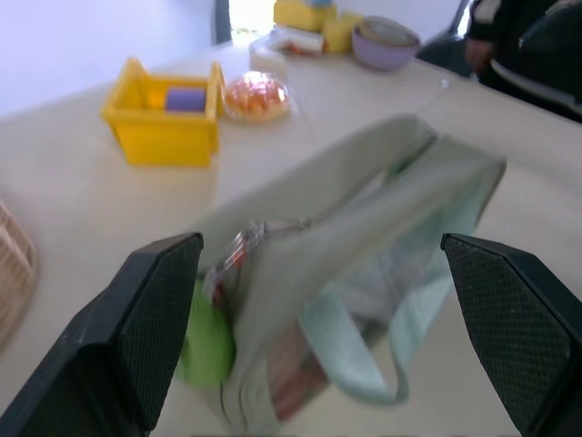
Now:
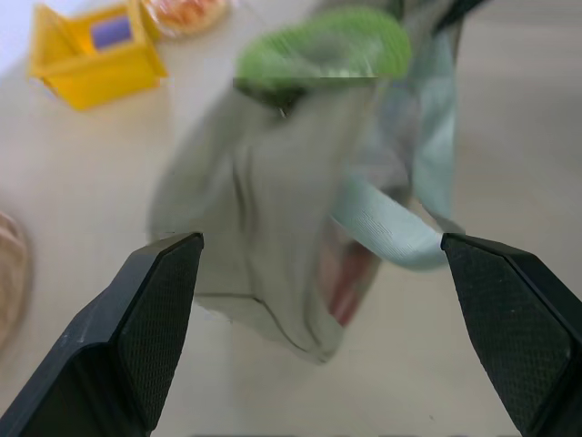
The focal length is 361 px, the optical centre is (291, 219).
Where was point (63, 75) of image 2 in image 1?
[132, 124]
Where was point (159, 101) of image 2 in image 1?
[204, 171]
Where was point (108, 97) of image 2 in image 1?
[160, 153]
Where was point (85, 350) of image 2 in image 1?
on the gripper
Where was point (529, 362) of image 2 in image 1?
on the gripper
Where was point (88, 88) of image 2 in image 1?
[147, 141]
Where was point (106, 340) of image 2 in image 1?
on the gripper
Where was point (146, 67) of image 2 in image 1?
[205, 141]
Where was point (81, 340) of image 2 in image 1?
on the gripper
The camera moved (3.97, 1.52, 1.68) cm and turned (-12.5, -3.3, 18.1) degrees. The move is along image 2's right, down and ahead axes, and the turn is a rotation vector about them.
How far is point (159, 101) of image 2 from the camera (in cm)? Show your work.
In image 1: (204, 171)
Lens distortion: small
Without the rotation = (204, 171) rotated by (12.5, 3.3, -18.1) degrees = (199, 118)
Disparity in x = 199 - 159 = 40 px
Pixels from centre = 199 - 291 = -92 px
Depth = (focal length * move right - pixels from centre * move ahead) / disparity = (361 * 3.97 - (-92) * 1.68) / 40 = (1433.17 - (-154.56)) / 40 = 1587.73 / 40 = 39.7 cm
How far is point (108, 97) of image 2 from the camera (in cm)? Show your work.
In image 1: (160, 153)
Lens distortion: small
Without the rotation = (160, 153) rotated by (12.5, 3.3, -18.1) degrees = (150, 114)
Disparity in x = 150 - 108 = 42 px
Pixels from centre = 150 - 291 = -141 px
Depth = (focal length * move right - pixels from centre * move ahead) / disparity = (361 * 3.97 - (-141) * 1.68) / 42 = (1433.17 - (-236.88)) / 42 = 1670.05 / 42 = 39.8 cm
